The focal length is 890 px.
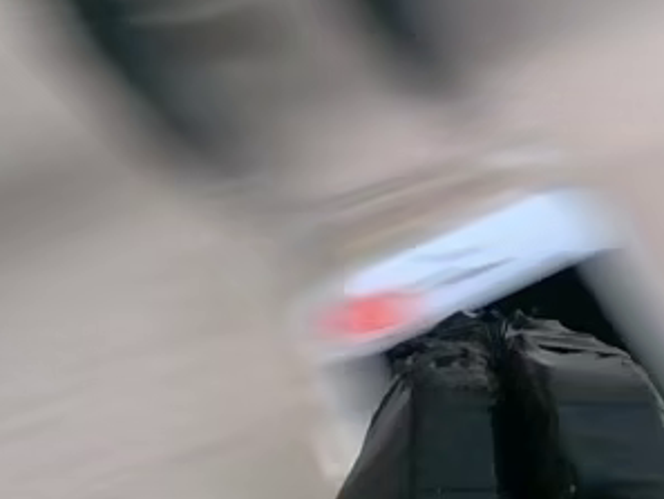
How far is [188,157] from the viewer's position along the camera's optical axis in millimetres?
192

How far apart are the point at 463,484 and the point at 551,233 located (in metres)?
0.12

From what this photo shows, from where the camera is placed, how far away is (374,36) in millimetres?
204

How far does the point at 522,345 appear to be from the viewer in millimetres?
81

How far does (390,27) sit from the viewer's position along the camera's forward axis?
0.671 ft

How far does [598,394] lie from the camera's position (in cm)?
7.0

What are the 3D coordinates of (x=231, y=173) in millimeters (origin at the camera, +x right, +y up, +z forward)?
(-21, 16, 191)

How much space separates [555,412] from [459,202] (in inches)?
4.62

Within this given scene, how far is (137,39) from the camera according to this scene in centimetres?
19.1

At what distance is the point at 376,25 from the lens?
0.673 feet

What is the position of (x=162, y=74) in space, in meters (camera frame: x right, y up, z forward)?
(-0.037, 0.038, 0.198)

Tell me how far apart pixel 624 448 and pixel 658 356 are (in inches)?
4.02

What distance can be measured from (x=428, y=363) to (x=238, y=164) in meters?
0.12

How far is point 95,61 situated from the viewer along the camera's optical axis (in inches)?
7.94

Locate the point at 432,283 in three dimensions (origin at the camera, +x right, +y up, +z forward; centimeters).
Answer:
(2.0, -0.7, 17.2)

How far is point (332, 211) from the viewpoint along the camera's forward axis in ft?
0.61
